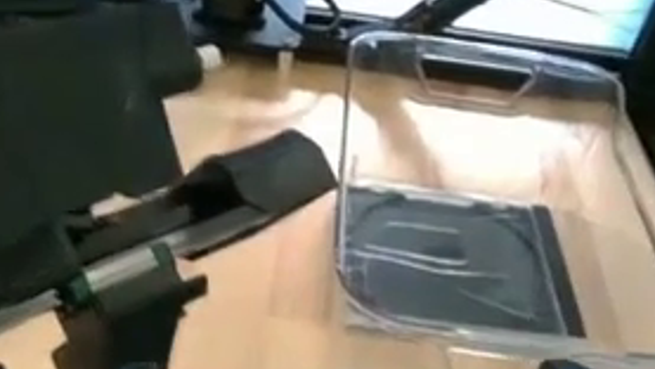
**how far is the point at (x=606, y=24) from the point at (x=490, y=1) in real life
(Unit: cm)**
11.2

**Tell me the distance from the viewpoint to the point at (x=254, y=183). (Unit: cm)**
20.6

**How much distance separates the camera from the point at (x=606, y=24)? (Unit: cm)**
77.5

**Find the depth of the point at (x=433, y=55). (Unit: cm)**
70.0

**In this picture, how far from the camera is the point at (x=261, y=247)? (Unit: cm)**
49.8

